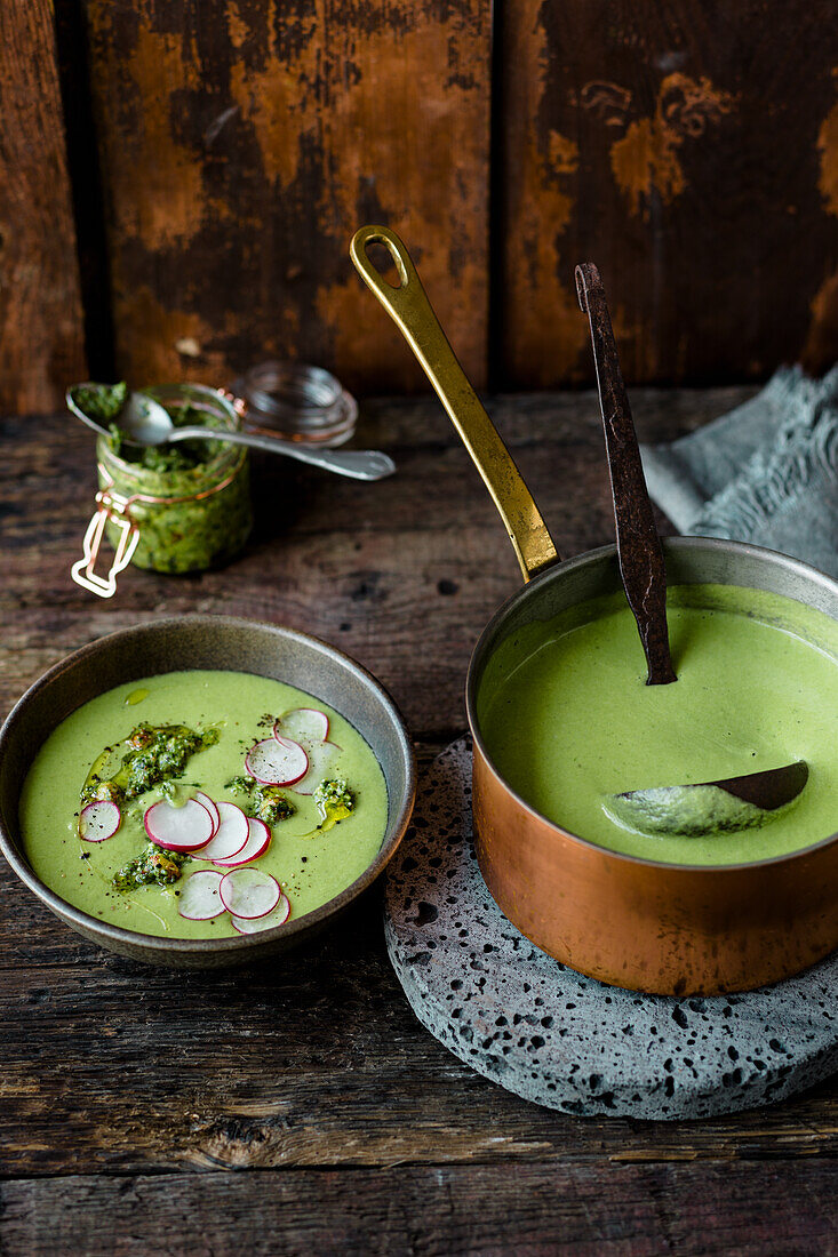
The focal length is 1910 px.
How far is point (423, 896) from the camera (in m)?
0.760
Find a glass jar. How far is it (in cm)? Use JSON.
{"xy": [172, 501], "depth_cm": 90.0}
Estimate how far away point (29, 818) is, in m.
0.766
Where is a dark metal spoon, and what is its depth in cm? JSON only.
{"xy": [652, 599], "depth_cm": 76.7}
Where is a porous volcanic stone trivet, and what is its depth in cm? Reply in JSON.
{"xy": [574, 1009], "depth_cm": 72.2}
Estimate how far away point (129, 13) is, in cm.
93.0
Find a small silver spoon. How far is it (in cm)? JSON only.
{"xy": [164, 432], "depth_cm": 93.7}
